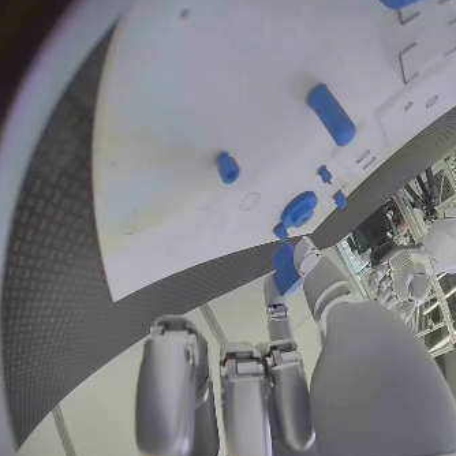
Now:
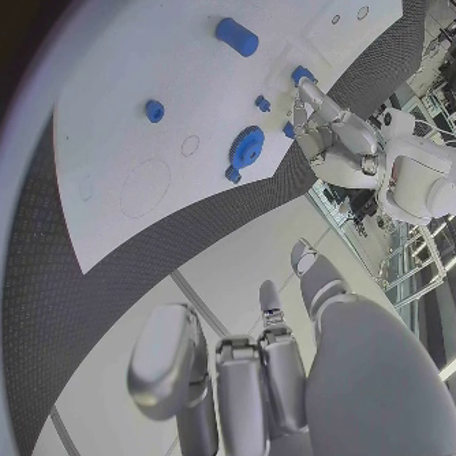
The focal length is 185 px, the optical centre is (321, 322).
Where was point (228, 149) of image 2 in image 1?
[283, 209]
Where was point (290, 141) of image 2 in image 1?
[335, 206]
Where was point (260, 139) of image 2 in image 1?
[313, 205]
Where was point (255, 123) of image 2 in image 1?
[312, 189]
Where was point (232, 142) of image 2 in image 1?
[288, 203]
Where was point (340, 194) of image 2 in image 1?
[363, 245]
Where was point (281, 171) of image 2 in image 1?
[320, 229]
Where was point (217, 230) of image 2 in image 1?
[252, 274]
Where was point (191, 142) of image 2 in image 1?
[252, 199]
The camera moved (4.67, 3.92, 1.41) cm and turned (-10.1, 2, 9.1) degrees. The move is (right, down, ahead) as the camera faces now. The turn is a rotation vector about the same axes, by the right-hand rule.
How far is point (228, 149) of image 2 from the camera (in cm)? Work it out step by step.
In image 1: (283, 209)
Lens distortion: too large to triangulate
Depth ≈ 20.2 cm
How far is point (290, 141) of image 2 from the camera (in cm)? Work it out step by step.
In image 1: (335, 206)
Lens distortion: too large to triangulate
Depth ≈ 31.4 cm
